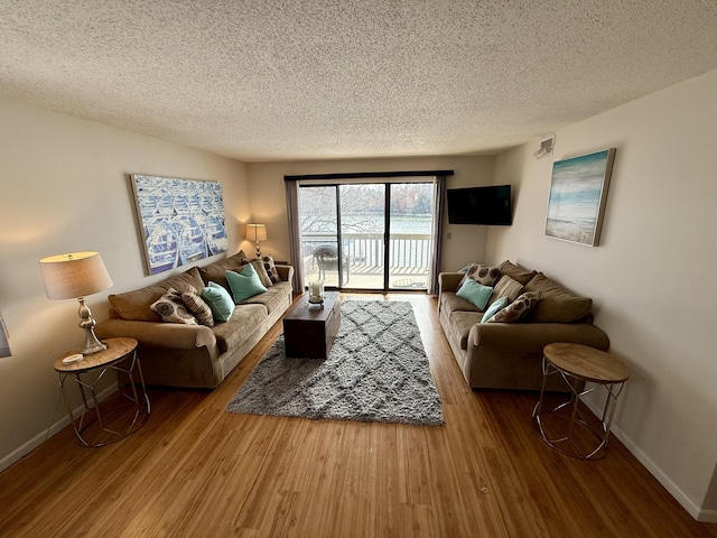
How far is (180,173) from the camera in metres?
3.46

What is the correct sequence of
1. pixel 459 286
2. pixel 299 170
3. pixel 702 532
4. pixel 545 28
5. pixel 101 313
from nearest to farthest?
pixel 545 28 < pixel 702 532 < pixel 101 313 < pixel 459 286 < pixel 299 170

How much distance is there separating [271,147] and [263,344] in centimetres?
244

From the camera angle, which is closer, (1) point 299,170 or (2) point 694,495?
(2) point 694,495

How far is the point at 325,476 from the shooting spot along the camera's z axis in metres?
1.79

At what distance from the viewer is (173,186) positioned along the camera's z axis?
3256 millimetres

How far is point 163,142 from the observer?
3188 millimetres

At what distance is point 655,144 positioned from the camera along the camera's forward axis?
1.83m

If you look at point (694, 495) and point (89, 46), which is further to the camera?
point (694, 495)

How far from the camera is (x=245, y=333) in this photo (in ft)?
9.93

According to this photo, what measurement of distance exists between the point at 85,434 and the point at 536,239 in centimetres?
451

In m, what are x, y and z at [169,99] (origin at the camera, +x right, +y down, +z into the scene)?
(-1.26, -1.14, 1.93)

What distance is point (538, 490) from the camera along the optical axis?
5.57 feet

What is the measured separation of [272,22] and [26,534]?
2723 mm

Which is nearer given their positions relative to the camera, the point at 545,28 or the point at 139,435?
the point at 545,28

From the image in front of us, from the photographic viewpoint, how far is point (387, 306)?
14.7 feet

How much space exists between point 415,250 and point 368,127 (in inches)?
117

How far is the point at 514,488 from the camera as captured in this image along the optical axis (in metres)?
1.71

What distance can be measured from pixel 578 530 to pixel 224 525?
184cm

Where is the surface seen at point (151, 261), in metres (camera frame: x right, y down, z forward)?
(-2.15, -0.08, 3.00)

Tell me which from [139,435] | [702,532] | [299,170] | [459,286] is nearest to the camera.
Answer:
[702,532]

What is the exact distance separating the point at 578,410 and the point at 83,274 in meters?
3.80

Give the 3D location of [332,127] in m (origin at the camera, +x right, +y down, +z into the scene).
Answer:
(-0.25, -1.34, 2.73)
